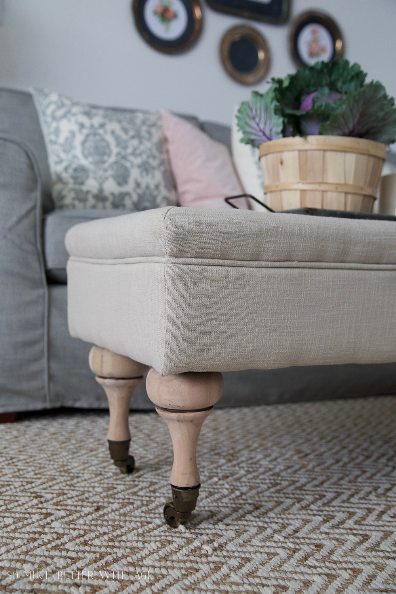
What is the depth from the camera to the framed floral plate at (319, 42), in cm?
268.6
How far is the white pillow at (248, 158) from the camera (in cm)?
167.2
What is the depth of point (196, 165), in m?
1.656
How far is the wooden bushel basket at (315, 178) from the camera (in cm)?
84.4
